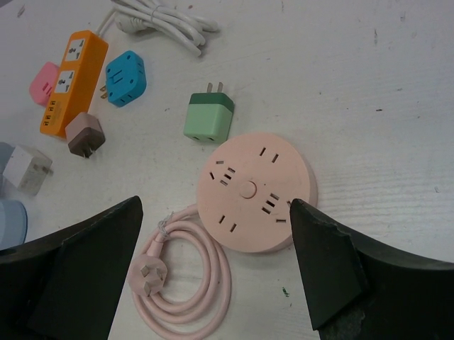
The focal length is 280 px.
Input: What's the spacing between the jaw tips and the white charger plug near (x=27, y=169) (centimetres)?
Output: 36.4
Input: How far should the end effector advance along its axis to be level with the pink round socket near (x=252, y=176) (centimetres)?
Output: 6.2
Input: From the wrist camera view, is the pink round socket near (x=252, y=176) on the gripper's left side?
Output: No
